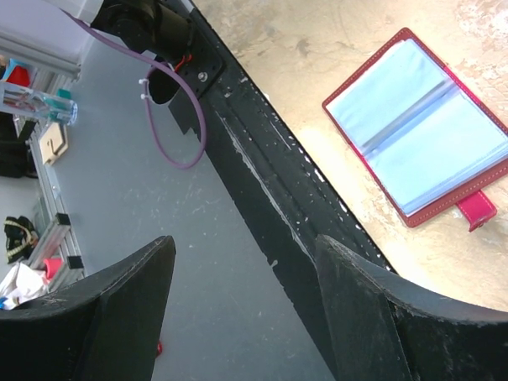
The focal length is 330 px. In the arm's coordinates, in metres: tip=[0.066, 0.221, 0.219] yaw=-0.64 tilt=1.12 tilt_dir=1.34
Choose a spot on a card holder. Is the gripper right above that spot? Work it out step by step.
Card holder: pixel (432, 145)
Spot straight below the gripper: (385, 238)
Gap right in the image ≈ 0.046 m
Gap up in the image ≈ 0.078 m
Image right, in the arm's axes = (cos(yaw), sin(yaw)) = (cos(-0.64), sin(-0.64)) = (0.802, -0.597)
Image up, in the arm's axes = (-sin(yaw), cos(yaw)) = (0.597, 0.802)
Move = gap right × image right + gap up × image up = 0.046 × (0.802, -0.597) + 0.078 × (0.597, 0.802) = (0.083, 0.035) m
Goal = tip + move = (0.066, 0.221) + (0.083, 0.035) = (0.149, 0.256) m
Length of the move = √(0.083² + 0.035²) = 0.090 m
Lined up (within 0.02 m)? 0.090 ≥ 0.02, so no
